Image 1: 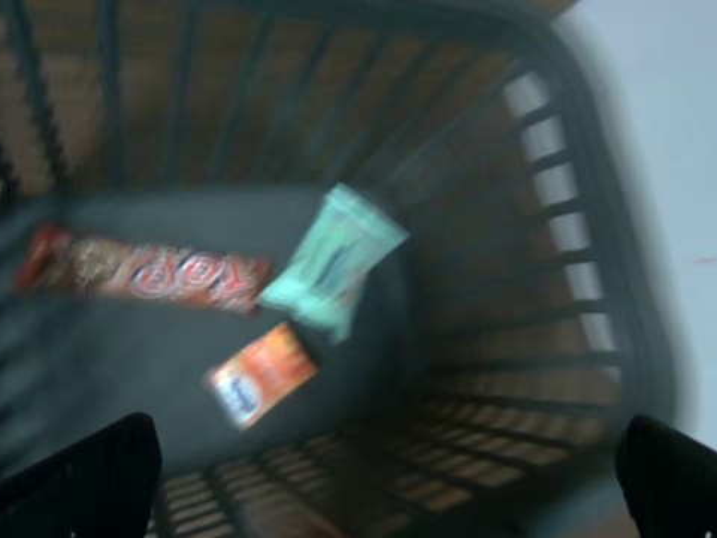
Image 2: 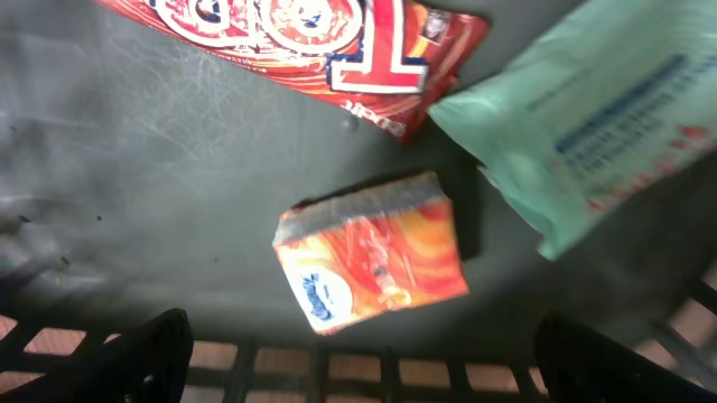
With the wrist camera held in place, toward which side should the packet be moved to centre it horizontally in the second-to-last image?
right
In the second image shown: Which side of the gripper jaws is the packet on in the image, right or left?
right
